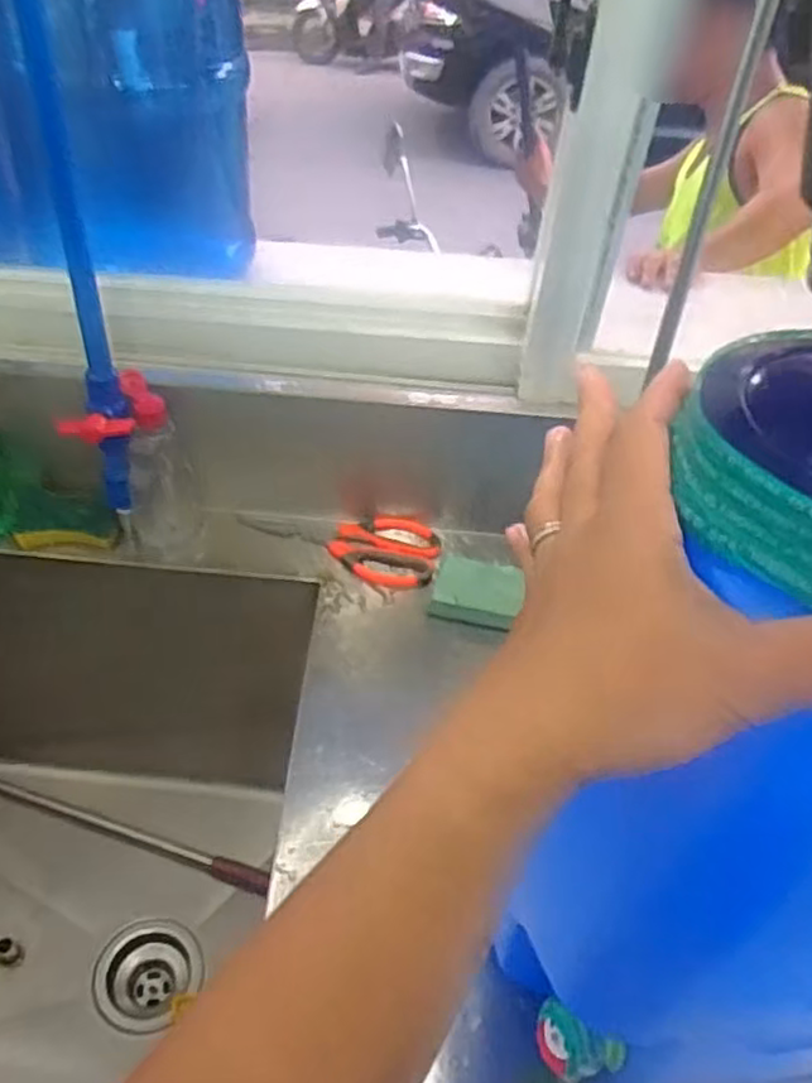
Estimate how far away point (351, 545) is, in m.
0.821
